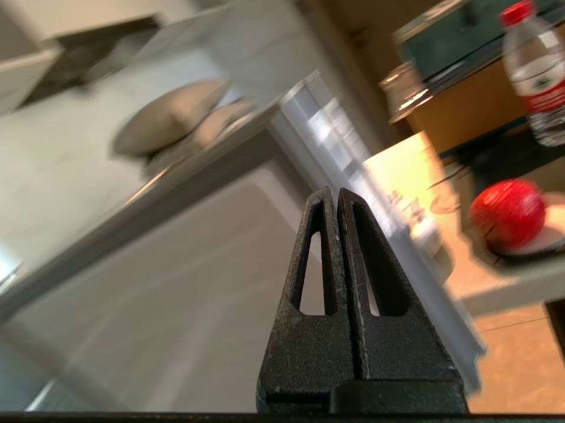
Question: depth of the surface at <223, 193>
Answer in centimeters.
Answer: The camera is 32.6 centimeters from the surface at <223, 193>.

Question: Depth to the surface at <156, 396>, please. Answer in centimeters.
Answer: That's 55.4 centimeters.

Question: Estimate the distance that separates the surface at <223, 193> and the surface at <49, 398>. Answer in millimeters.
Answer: That's roughly 575 millimeters.

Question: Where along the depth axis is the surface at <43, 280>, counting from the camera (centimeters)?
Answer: It's about 50.2 centimeters away.

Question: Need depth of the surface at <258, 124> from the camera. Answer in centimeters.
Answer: Depth: 28.0 centimeters.

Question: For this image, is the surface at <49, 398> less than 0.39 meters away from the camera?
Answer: No.

